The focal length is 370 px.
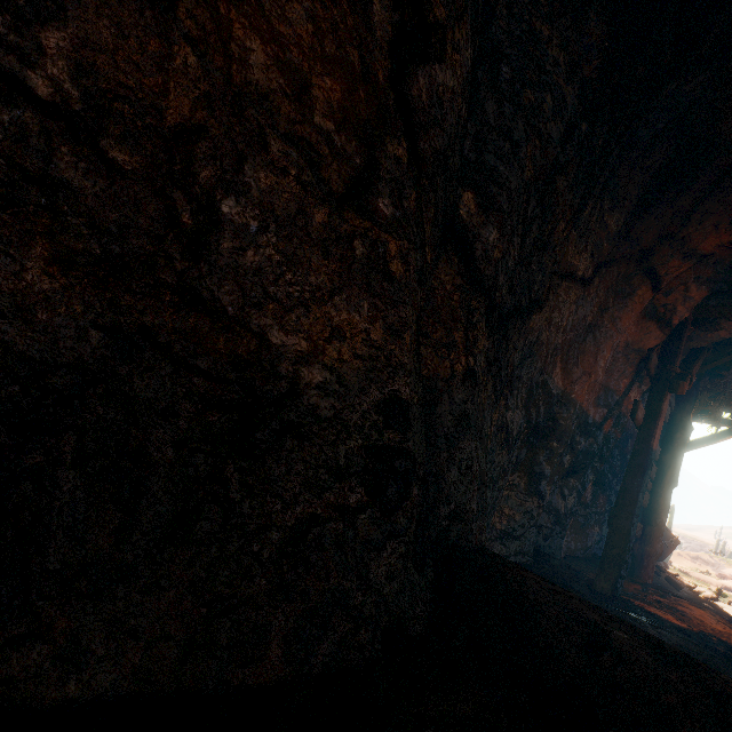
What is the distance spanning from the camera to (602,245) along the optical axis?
3881 mm

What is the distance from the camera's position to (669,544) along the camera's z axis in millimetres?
10023

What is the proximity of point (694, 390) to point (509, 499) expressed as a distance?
493cm

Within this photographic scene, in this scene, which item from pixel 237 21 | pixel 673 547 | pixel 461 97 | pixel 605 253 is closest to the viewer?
pixel 237 21

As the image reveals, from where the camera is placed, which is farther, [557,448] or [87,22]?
[557,448]

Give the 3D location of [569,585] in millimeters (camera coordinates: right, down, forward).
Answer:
(2394, 2583, 4316)

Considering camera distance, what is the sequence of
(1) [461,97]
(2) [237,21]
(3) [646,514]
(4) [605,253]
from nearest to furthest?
(2) [237,21]
(1) [461,97]
(4) [605,253]
(3) [646,514]

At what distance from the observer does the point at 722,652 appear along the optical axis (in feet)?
12.9

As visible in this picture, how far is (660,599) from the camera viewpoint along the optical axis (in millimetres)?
5047

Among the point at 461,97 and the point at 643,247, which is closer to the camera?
the point at 461,97

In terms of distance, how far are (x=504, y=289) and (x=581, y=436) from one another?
338cm

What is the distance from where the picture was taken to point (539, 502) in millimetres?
4629

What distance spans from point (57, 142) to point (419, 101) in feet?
4.03

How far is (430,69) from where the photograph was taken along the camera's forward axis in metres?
1.49

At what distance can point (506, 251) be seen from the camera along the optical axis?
7.61 feet

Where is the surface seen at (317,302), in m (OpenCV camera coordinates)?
(-0.17, -0.22, 1.25)

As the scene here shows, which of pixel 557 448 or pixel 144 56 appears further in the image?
pixel 557 448

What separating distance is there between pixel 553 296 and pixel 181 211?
124 inches

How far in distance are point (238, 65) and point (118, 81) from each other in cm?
34

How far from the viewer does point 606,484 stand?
687 cm

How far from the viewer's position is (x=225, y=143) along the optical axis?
113cm

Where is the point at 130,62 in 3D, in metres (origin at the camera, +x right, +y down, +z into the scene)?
(-0.64, -0.82, 0.99)

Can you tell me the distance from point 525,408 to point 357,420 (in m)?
3.12
